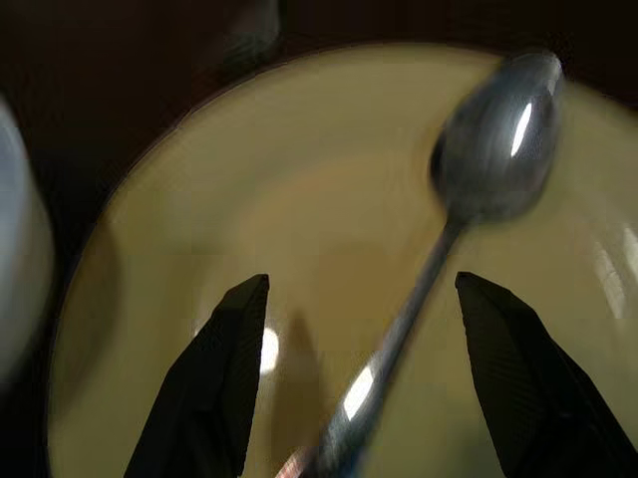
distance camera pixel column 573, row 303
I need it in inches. 5.0
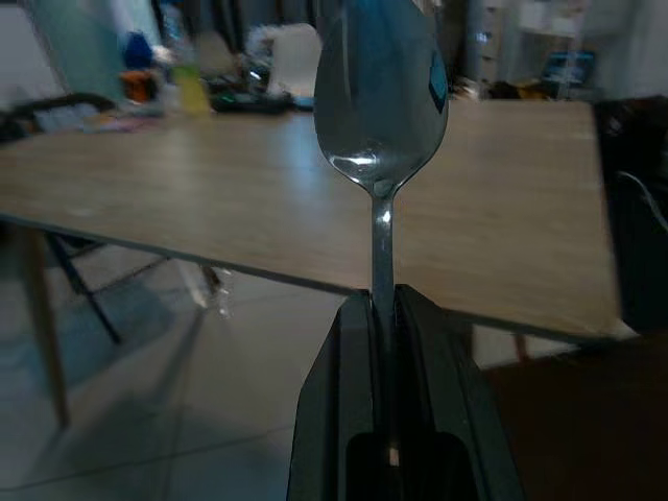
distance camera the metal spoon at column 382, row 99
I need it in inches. 4.8
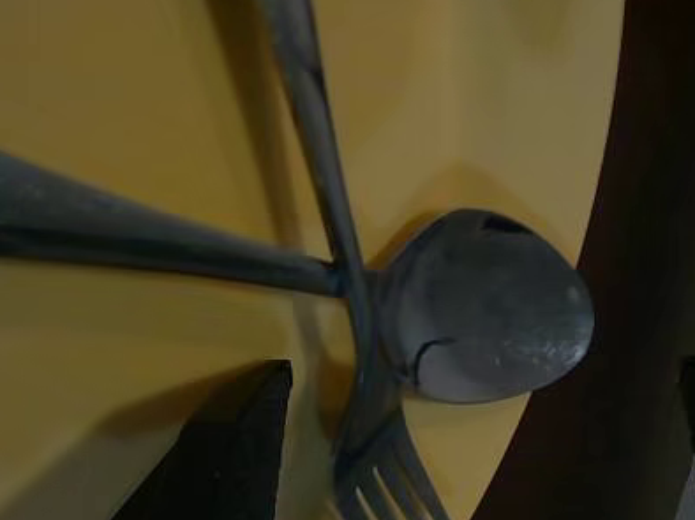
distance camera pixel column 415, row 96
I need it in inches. 4.6
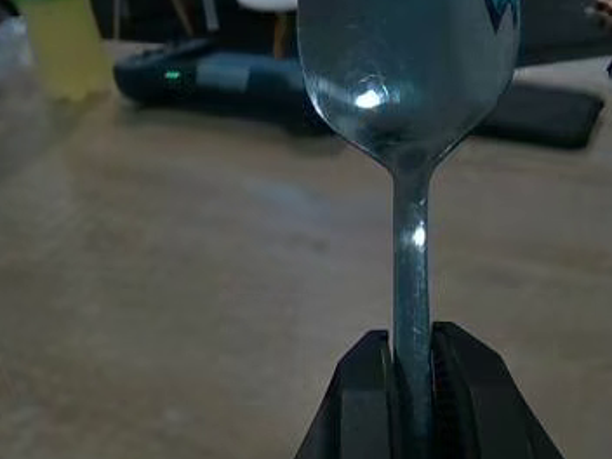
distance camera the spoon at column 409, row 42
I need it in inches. 4.6
